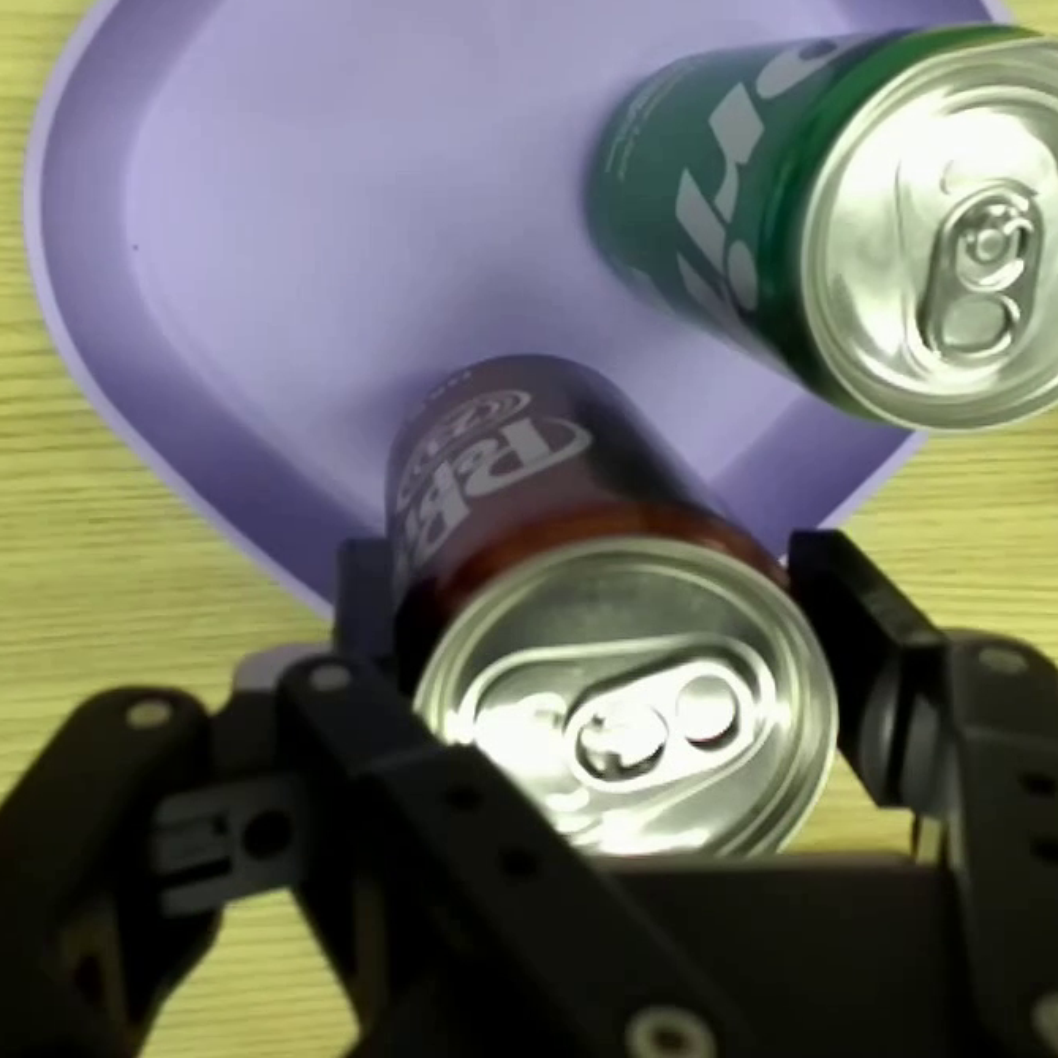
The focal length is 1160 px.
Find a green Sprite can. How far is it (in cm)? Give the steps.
Location: (887, 198)
Edges: (869, 36), (902, 425)
Size in the image = sqrt((902 - 869)**2 + (425 - 36)**2) = 390 px
Actual size ~ 5.4 cm
Distance = focal length * actual size / size in the image = 1160 * 5.4 / 390 = 16.1 cm
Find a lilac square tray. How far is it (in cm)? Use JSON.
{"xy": [340, 83], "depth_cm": 24.5}
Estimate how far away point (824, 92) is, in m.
0.159
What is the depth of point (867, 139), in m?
0.152
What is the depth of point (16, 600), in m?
0.278
